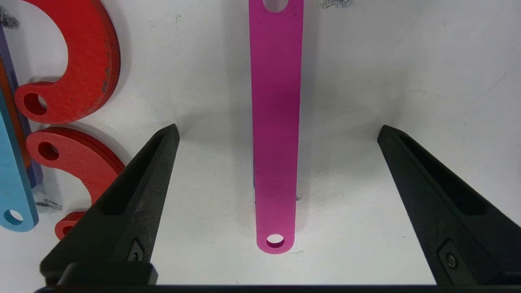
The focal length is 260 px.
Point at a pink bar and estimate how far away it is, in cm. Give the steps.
Location: (275, 122)
Opposite edges: (252, 127), (298, 127)
Size in pixels = 298 - 252 = 46 px
True size: about 2.0 cm
Distance = focal length * true size / size in pixels = 260 * 2.0 / 46 = 11.3 cm
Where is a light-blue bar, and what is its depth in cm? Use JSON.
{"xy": [14, 171], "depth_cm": 12.4}
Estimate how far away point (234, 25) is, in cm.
10.8
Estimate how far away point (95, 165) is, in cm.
12.6
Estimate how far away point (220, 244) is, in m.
0.155
